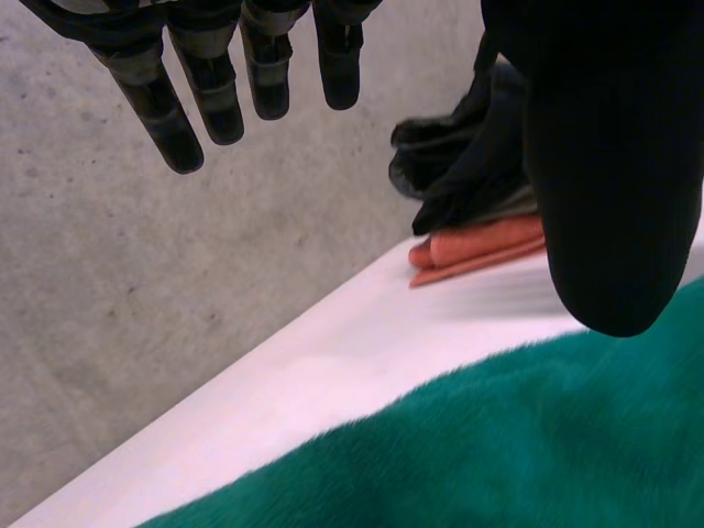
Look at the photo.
### in the picture how much farther away pixel (180, 303) is than pixel (514, 194)
I need it in cm.
about 17.0 cm

### Say the depth of pixel (96, 329). I need it in cm.
about 55.5 cm

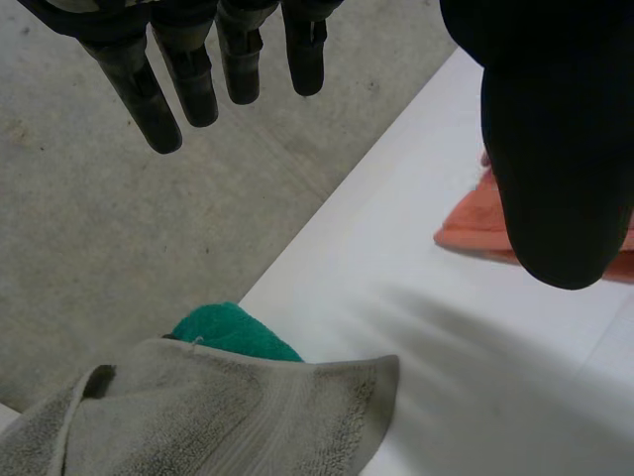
### in the picture how much farther away pixel (391, 70) is than pixel (180, 401)
I need it in cm.
about 47.4 cm

### Say the depth of pixel (247, 178). I need it in cm.
about 66.0 cm

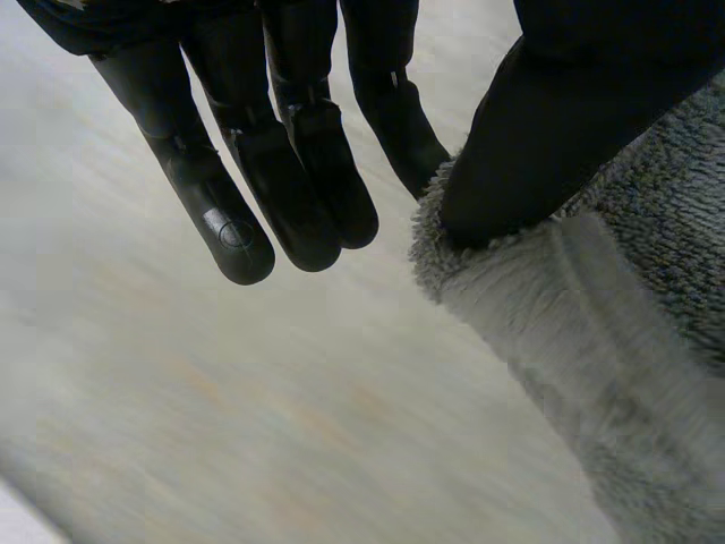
### Say the depth of pixel (241, 468). I need it in cm.
about 50.8 cm

